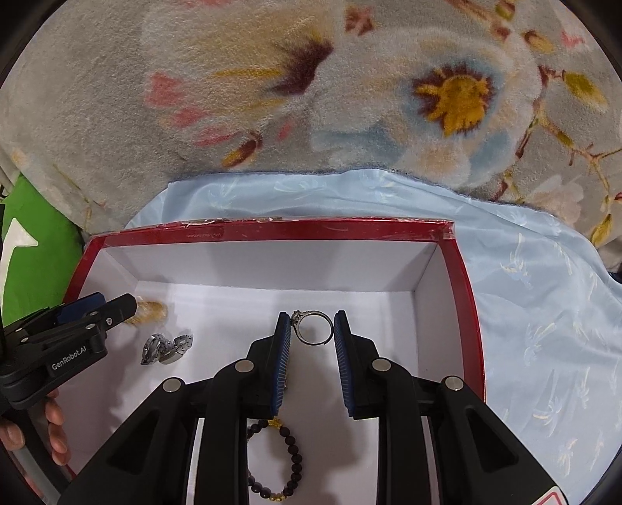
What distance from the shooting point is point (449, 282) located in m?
0.120

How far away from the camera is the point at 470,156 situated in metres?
0.179

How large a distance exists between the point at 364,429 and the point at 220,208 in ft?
0.771

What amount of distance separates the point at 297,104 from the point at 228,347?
20.9cm

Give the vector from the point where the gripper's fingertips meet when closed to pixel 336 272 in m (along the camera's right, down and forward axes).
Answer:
(0.017, -0.028, 0.050)

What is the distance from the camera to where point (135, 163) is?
207 millimetres

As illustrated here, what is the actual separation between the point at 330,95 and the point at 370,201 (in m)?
0.101

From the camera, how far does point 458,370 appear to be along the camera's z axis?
0.323 ft

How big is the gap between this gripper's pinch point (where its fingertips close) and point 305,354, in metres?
0.063

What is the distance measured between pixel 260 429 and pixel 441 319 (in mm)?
151

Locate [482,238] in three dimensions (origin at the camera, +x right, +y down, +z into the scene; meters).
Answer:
(0.155, -0.021, 0.180)

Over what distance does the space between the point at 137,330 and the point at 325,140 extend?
0.276 metres

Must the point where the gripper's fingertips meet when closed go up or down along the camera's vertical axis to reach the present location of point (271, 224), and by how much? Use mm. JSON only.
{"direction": "up", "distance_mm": 59}

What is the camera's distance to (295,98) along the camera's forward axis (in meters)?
0.155

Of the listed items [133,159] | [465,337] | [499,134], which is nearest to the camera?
[465,337]

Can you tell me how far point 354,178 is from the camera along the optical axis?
0.219m

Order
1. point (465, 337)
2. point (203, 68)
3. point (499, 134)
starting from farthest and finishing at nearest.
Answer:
1. point (499, 134)
2. point (203, 68)
3. point (465, 337)

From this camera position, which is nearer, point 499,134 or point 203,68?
point 203,68

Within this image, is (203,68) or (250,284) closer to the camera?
(203,68)

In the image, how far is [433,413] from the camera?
6.3 cm

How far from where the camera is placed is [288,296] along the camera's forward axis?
209 millimetres

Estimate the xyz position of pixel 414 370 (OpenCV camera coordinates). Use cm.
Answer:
(7.8, 8.4, 15.9)

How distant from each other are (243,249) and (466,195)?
9.59 inches

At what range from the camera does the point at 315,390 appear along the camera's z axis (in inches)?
6.42

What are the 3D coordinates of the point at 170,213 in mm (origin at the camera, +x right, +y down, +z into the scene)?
(-172, -58, 252)

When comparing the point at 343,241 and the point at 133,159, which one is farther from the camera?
the point at 133,159

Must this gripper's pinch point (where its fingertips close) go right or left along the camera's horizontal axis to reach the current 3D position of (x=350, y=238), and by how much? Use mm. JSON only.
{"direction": "right", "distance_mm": 22}
